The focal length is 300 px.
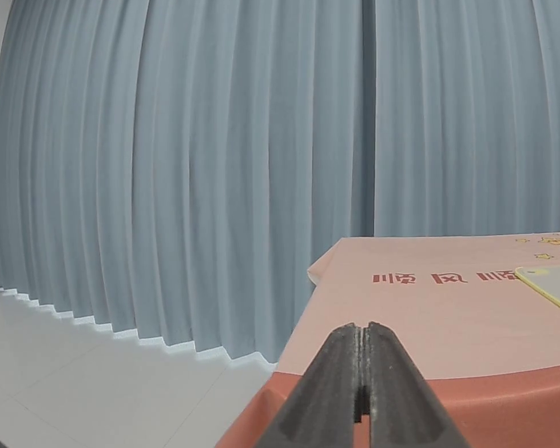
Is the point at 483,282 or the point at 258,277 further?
the point at 258,277

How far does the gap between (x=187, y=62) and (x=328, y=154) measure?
2.814 ft

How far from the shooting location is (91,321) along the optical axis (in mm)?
1799

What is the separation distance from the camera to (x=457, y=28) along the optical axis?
0.96 meters

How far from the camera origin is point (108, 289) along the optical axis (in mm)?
1666

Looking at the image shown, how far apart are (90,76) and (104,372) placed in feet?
5.14

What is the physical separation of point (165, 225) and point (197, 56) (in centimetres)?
83.2

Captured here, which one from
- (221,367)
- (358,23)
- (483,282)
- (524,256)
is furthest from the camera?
(221,367)

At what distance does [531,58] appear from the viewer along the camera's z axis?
34.49 inches

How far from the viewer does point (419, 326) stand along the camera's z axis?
283 millimetres

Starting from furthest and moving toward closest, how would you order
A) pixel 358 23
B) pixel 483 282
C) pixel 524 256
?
pixel 358 23 > pixel 524 256 > pixel 483 282

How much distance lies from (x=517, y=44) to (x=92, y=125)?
225.0cm

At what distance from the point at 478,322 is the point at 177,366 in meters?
1.46

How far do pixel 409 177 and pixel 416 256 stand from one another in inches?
27.52

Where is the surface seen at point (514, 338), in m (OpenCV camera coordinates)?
(0.213, 0.119, 0.220)

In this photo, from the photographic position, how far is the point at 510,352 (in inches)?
7.98

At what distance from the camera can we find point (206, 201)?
1421 mm

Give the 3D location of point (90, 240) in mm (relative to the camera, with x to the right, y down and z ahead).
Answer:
(-1113, 120, 1673)

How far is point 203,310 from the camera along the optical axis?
58.72 inches

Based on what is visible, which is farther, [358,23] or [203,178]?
[203,178]

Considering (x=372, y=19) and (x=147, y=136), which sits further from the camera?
(x=147, y=136)

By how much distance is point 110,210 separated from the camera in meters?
1.59

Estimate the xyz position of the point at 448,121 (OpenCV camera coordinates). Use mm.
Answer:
(703, -431, 1073)
